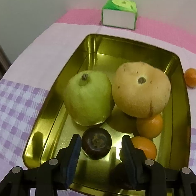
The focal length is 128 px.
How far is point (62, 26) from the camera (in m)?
0.322
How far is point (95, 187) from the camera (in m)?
0.134
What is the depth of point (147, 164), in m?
0.073
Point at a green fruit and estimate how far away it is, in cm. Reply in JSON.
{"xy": [88, 98], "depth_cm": 13.2}
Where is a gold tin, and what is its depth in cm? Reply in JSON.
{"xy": [186, 114], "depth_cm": 13.9}
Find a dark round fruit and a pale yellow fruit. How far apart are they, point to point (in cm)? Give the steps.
Dark round fruit: pixel (97, 142), depth ≈ 14.2 cm
Pale yellow fruit: pixel (141, 92), depth ≈ 11.7 cm
Offset across the image ≈ 7.0 cm
Depth offset = 14.2 − 11.7 = 2.5 cm
Straight-line distance = √(offset across the image² + depth offset²) = √(7.0² + 2.5²) = 7.4 cm
